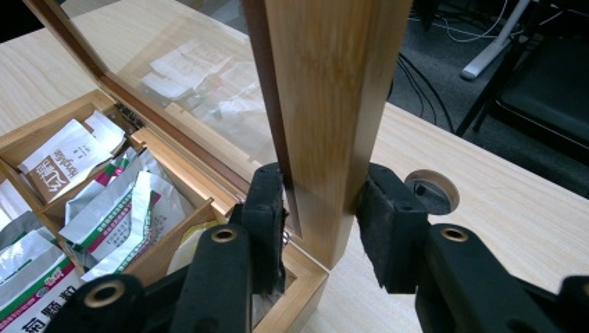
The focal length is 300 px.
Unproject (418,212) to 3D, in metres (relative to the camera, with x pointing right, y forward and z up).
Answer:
(0.029, 0.070, -0.011)

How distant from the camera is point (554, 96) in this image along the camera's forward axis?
696 millimetres

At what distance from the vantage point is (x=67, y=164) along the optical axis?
0.204 metres

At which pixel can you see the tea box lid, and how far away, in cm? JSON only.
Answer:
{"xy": [327, 104], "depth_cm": 5.9}

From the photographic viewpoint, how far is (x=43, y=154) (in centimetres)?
21.6

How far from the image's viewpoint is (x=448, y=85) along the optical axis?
1393 mm

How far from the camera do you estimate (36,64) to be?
0.382 meters

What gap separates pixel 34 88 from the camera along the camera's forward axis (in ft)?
1.157

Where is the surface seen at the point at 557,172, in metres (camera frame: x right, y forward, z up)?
(0.965, 1.095, -0.024)

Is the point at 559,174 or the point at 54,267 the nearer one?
the point at 54,267

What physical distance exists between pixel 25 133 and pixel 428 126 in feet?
1.173

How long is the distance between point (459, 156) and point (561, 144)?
0.561 meters

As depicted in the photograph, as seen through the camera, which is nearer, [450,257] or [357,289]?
[450,257]

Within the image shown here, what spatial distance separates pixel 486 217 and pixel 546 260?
51 mm

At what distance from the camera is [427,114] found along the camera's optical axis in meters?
1.275

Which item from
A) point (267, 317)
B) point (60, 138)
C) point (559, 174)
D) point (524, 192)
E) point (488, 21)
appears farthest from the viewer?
point (488, 21)

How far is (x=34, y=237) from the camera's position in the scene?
152 millimetres
